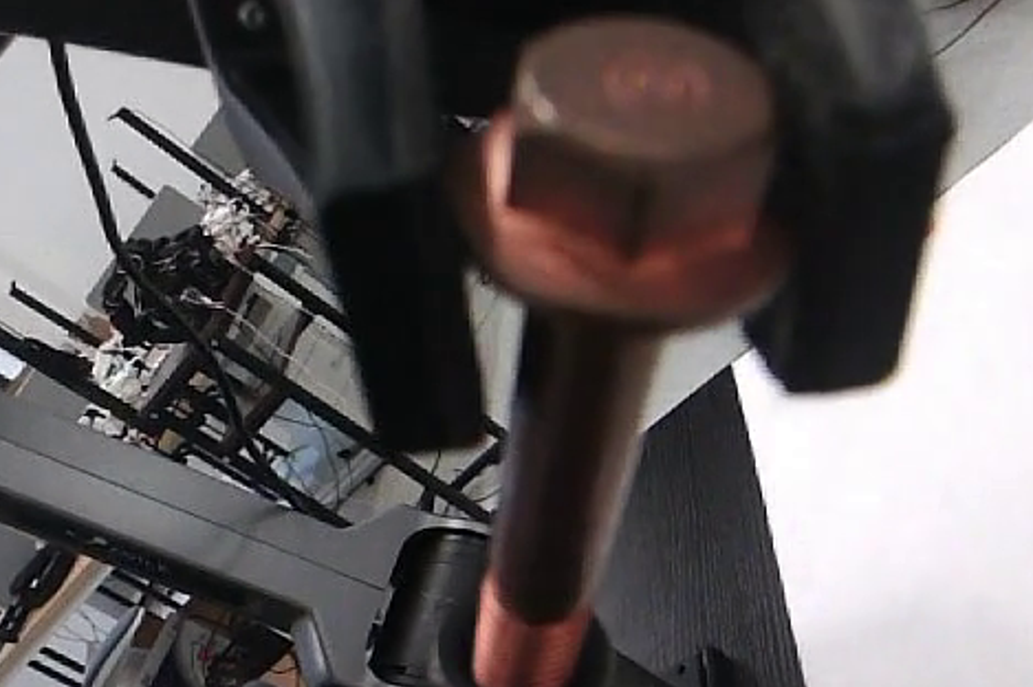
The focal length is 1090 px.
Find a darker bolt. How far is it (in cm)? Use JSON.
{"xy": [642, 120], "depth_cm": 5.7}
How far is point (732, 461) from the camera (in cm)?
62.1
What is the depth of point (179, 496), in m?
0.46
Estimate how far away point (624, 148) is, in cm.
5.5
